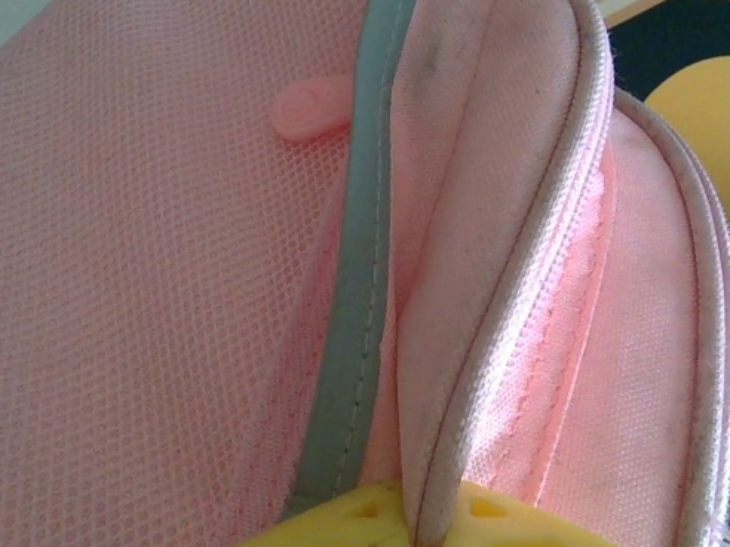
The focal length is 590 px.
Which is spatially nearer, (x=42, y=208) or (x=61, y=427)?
(x=61, y=427)

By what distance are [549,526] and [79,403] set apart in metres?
0.109

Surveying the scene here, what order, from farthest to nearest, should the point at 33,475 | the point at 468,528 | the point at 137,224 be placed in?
the point at 137,224
the point at 33,475
the point at 468,528

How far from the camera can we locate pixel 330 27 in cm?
16.9

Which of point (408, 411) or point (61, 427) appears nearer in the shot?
point (408, 411)

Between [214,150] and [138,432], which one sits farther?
[214,150]

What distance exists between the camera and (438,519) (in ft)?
0.246

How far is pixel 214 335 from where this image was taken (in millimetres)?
138

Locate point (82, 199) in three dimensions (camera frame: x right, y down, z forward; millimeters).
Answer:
(-73, -19, 158)

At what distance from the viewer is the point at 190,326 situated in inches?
5.51

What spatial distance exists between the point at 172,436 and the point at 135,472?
0.034 ft

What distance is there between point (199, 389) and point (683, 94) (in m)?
0.553

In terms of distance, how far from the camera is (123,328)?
0.143 metres

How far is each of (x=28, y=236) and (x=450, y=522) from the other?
0.432ft

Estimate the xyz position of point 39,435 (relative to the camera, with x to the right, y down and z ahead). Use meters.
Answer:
(-0.072, 0.036, 0.133)

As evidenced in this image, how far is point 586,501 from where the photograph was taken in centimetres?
10.7

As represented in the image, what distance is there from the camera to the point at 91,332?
0.143 m

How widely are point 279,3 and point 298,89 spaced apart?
0.112 feet

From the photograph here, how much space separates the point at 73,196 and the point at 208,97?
0.044m

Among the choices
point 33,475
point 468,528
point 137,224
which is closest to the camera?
point 468,528

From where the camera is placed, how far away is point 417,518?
0.076m

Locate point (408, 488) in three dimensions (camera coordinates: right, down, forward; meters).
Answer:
(0.006, 0.030, 0.081)

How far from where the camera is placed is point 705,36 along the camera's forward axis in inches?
20.11
